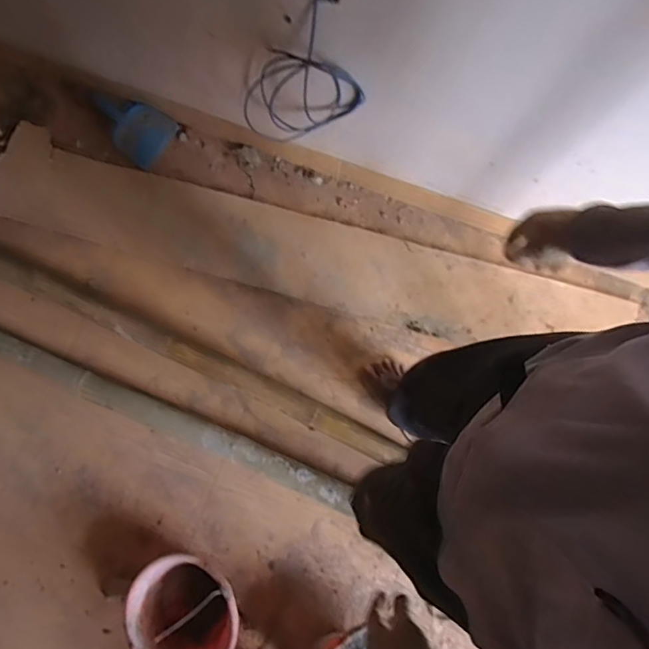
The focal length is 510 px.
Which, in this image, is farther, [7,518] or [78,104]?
[78,104]

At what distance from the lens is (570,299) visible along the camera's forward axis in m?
1.370

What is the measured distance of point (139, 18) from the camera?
41.40 inches

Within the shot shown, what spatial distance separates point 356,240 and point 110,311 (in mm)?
673

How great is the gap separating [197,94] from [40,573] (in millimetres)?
1247

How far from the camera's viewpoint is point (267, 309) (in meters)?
1.349

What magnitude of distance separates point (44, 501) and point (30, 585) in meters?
0.197

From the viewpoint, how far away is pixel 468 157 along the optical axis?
44.01 inches

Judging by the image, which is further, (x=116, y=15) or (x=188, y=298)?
(x=188, y=298)

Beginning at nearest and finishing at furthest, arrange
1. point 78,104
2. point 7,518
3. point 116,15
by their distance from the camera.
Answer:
1. point 116,15
2. point 7,518
3. point 78,104

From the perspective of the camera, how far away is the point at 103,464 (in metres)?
1.260

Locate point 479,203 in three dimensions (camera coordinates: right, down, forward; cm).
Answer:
(38.7, -30.4, 130.8)

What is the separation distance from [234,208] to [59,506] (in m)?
0.890

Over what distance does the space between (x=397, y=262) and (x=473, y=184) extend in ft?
0.900

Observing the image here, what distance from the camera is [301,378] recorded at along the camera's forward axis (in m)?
1.328

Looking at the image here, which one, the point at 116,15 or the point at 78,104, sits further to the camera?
the point at 78,104

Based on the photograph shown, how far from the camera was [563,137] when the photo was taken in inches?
38.76

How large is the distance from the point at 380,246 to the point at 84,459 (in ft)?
3.119

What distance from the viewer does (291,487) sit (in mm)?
1221

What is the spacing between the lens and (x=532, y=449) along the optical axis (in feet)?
1.026

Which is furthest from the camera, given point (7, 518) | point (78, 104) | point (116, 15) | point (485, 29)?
point (78, 104)

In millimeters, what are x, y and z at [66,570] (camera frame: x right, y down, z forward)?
(-638, 608, 1214)

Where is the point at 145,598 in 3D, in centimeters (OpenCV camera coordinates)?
(-40.6, 62.1, 111.9)
